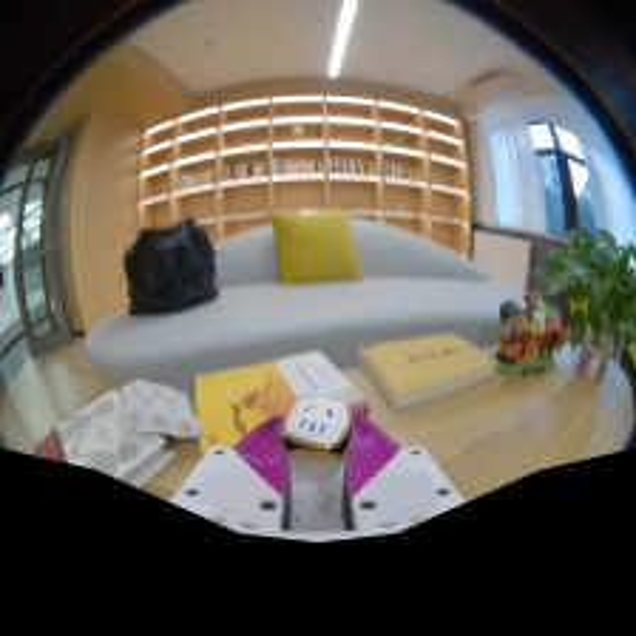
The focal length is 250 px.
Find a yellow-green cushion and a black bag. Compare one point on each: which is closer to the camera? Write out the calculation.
Yellow-green cushion: at (322, 245), depth ≈ 110.4 cm
Black bag: at (168, 271), depth ≈ 70.4 cm
Depths: 70.4 < 110.4
Closer to the camera: black bag
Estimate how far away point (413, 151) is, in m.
2.085
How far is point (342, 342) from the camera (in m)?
0.721
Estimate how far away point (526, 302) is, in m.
0.331
